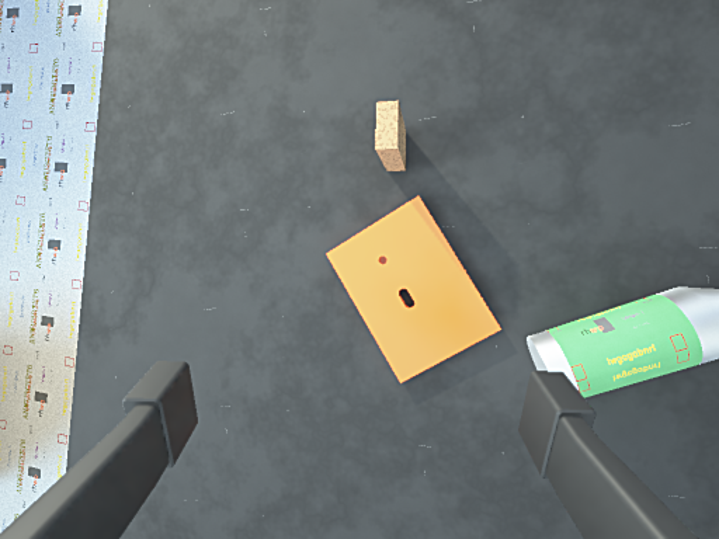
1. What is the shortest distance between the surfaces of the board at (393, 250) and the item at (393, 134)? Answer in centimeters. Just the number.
2.9
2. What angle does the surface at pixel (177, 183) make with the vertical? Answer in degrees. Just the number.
90
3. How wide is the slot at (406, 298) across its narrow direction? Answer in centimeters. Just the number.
0.9
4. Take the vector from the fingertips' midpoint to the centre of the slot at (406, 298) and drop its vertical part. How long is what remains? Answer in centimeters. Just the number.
1.2
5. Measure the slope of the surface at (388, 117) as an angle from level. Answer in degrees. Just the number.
0
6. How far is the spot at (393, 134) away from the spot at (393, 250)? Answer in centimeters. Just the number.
10.4
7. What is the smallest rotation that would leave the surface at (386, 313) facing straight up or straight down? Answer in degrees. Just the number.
0
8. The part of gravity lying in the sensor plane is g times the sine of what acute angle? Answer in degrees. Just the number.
12
